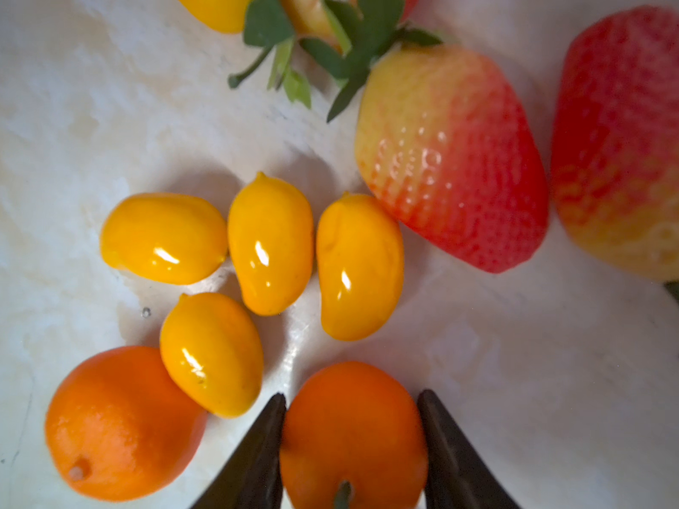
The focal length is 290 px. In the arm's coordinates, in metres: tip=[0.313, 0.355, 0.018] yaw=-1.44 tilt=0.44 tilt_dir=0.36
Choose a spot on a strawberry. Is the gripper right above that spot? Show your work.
Strawberry: pixel (448, 161)
Spot straight below the gripper: (356, 411)
Error right in the image ≈ 0.023 m
Error up in the image ≈ 0.070 m
Image right, in the arm's axes = (cos(yaw), sin(yaw)) = (cos(-1.44), sin(-1.44)) = (0.130, -0.991)
Image up, in the arm's axes = (-sin(yaw), cos(yaw)) = (0.991, 0.130)
Move = error right * image right + error up * image up = 0.023 * (0.130, -0.991) + 0.070 * (0.991, 0.130) = (0.072, -0.014) m
New position = tip + move = (0.313, 0.355) + (0.072, -0.014) = (0.385, 0.341) m
Length of the move = sqrt(0.072^2 + (-0.014)^2) = 0.073 m
Lined up (within 0.02 m)? 0.073 >= 0.02, so no
